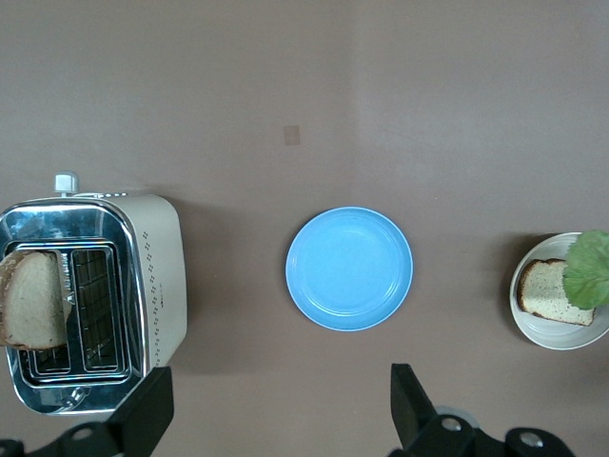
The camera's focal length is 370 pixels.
> how far away is point x=202, y=431 from point x=26, y=170
[centimetres]
50.4 cm
> Report the depth value at point x=125, y=275. [centimetres]
40.2 cm
> how about point x=387, y=106, is it farther than 84 cm from the camera
no
> Camera distance of point x=342, y=228, in centimetres?
57.8 cm
> Can you tell how far point x=114, y=138 is from the camera, in centimetres?
55.3 cm
> Tell me the distance from the viewpoint to point x=202, y=431. [centimetres]
62.6 cm
> Distance of point x=88, y=44 from the lens, in centimetres?
53.3 cm
> What's the camera depth reading for point x=26, y=170, in centimetres?
55.4 cm
